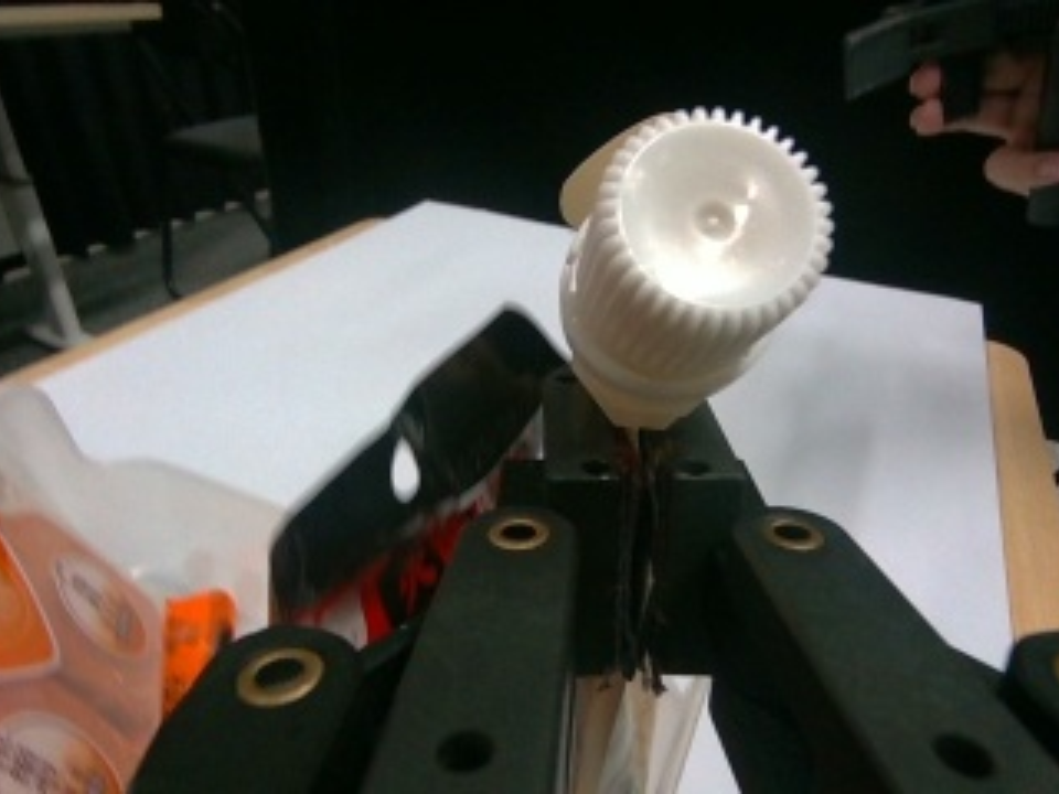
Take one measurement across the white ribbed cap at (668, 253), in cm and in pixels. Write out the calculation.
Actual size ~ 2.2 cm
Opposite edges: (600, 196), (765, 334)
Size in the image = sqrt((765 - 600)**2 + (334 - 196)**2) = 215 px
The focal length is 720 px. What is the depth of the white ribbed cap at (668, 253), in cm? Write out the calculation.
Distance from the camera = focal length * actual size / size in the image = 720 * 2.2 / 215 = 7.4 cm
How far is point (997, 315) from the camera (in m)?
1.125
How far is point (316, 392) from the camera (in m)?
0.412
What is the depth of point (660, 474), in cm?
8.3
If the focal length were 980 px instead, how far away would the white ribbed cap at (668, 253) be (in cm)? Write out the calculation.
Distance from the camera = focal length * actual size / size in the image = 980 * 2.2 / 215 = 10.0 cm
